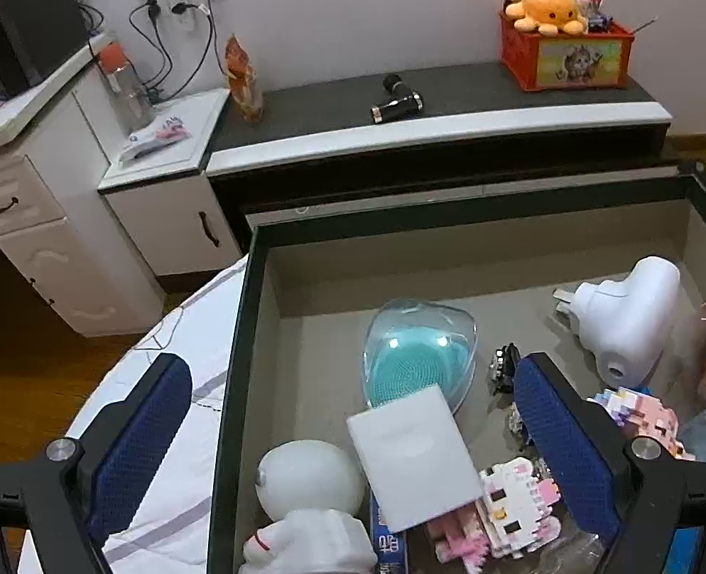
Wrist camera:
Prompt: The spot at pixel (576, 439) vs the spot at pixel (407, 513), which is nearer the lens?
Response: The spot at pixel (576, 439) is closest.

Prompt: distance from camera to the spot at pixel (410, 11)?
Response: The spot at pixel (410, 11) sits about 1001 mm away.

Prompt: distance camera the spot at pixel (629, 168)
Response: 932 mm.

